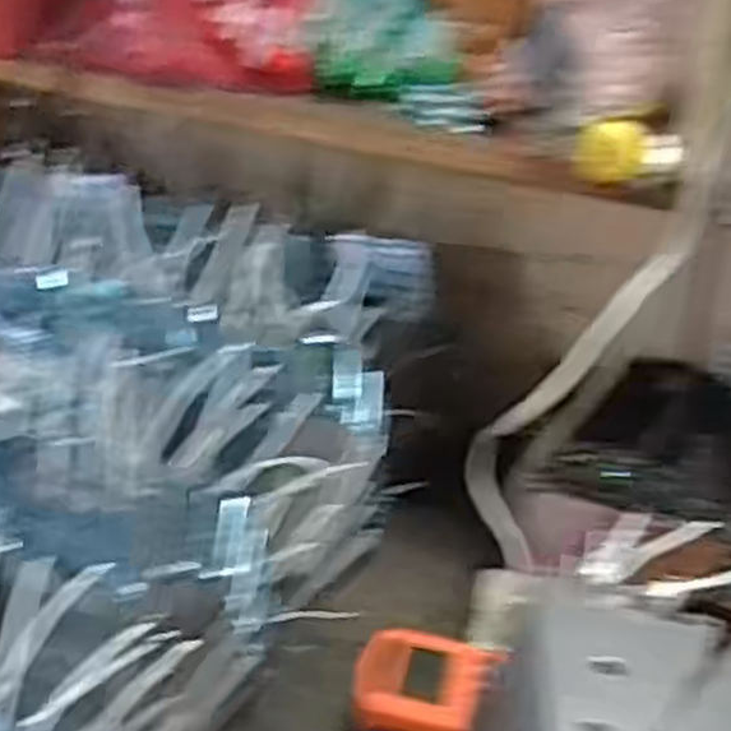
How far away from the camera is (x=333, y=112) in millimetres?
594

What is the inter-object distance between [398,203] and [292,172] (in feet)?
0.39

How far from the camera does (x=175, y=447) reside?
494mm

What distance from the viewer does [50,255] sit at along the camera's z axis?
23.11 inches

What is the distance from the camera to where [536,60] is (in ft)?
2.02

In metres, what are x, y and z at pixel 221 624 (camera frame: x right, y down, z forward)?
(-0.076, 0.136, 0.512)

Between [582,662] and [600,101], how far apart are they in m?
0.34

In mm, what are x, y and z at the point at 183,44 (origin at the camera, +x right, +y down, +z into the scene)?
(-104, -178, 579)

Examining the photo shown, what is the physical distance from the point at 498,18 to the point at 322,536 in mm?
320

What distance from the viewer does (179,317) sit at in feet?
1.83

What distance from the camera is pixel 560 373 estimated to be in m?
0.53

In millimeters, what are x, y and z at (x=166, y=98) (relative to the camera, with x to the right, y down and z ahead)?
(-117, -153, 596)

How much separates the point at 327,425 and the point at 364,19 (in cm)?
22.3

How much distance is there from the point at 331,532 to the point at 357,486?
0.04 m

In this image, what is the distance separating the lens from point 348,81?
578 mm

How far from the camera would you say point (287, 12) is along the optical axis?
57.8 cm

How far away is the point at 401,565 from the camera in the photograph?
0.80m
